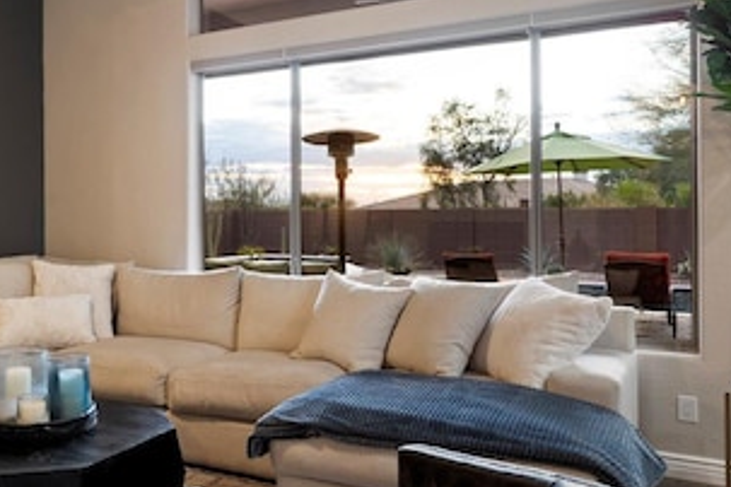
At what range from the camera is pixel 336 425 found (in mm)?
2682

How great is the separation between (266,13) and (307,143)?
0.93 m

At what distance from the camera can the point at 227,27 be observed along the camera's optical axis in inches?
194

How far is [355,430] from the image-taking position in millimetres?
2656

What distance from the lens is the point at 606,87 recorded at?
4.19 meters

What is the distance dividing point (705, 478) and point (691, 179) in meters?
1.43

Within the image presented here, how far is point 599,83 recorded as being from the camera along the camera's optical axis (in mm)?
4199

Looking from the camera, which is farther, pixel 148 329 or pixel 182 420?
pixel 148 329

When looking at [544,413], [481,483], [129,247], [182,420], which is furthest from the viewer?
[129,247]

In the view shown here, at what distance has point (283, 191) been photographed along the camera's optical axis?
195 inches

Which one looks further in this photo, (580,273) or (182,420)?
(580,273)

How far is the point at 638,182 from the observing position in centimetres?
418

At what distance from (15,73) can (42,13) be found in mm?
587

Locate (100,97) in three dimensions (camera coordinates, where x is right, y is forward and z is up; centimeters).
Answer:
(-198, 506, 109)

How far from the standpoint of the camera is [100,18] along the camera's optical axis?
198 inches

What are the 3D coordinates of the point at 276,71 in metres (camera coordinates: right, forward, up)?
(-0.63, 4.90, 1.19)

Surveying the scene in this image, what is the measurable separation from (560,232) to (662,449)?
118 centimetres

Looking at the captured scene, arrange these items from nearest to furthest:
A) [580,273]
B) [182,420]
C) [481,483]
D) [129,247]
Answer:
1. [481,483]
2. [182,420]
3. [580,273]
4. [129,247]

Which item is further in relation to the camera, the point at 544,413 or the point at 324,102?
the point at 324,102

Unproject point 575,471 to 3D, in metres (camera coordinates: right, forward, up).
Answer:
(0.62, 2.47, -0.71)

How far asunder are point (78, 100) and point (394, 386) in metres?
3.50

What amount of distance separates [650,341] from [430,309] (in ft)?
4.08

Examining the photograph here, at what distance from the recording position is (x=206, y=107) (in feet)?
16.5
